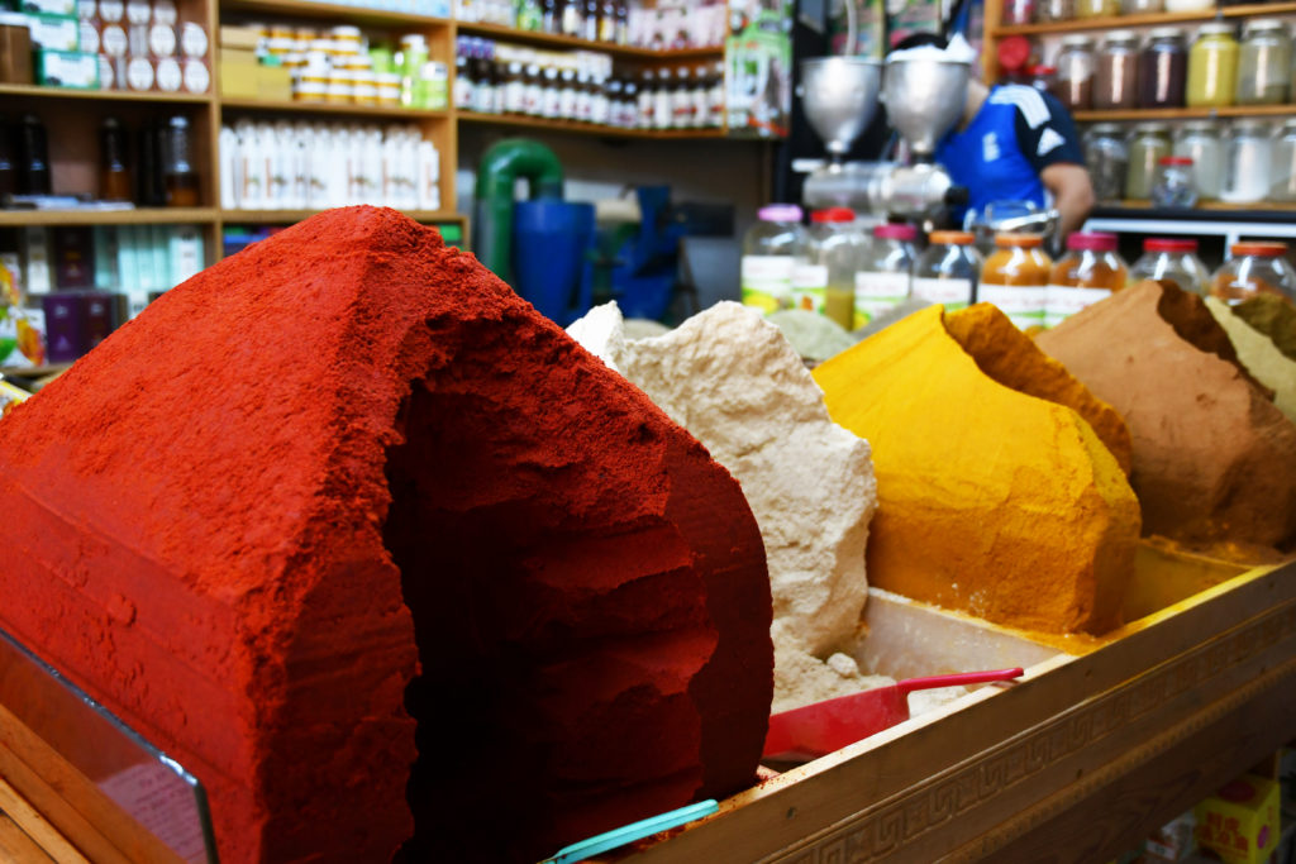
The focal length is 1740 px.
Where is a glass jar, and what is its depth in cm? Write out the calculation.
Location: (828, 266)
Endpoints: (822, 314), (834, 208)
Apparent size = √((834 - 822)² + (314 - 208)²) = 107 px
Actual size ≈ 22.3 cm
Depth = focal length · actual size / apparent size = 1740 · 22.3 / 107 = 362.6 cm
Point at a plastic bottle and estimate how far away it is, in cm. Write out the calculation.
Location: (771, 258)
Endpoints: (761, 310), (780, 205)
Apparent size = √((780 - 761)² + (310 - 205)²) = 107 px
Actual size ≈ 21.9 cm
Depth = focal length · actual size / apparent size = 1740 · 21.9 / 107 = 356.1 cm
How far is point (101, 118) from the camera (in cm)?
471.4
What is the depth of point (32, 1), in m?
4.237
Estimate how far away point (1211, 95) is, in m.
5.143
